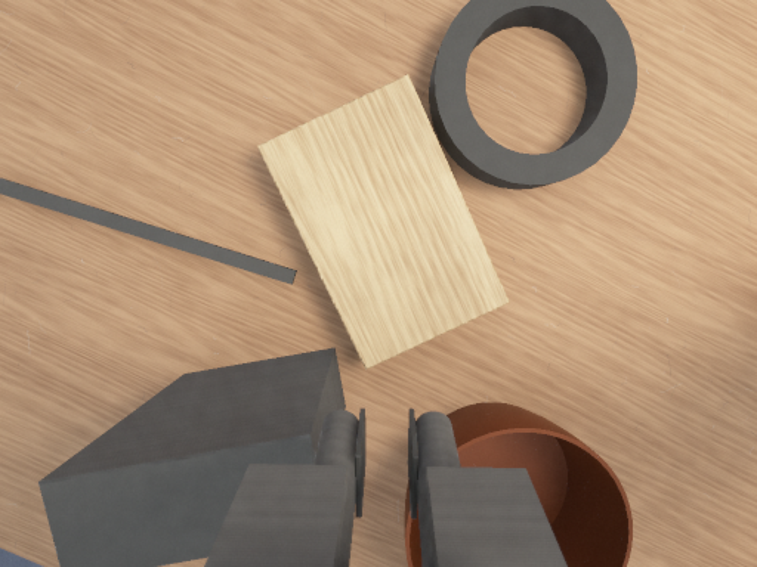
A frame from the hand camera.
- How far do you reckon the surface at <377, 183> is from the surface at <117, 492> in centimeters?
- about 17.6 centimeters
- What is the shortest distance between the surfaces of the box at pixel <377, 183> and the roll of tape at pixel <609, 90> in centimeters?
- about 0.7 centimeters
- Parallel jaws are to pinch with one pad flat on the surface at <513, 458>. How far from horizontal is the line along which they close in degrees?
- about 90°
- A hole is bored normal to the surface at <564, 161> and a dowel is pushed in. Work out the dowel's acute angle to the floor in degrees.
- about 90°
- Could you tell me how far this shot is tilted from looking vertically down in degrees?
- about 6°
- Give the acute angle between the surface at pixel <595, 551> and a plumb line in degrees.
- about 6°
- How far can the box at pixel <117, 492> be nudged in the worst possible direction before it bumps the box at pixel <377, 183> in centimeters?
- about 1.4 centimeters
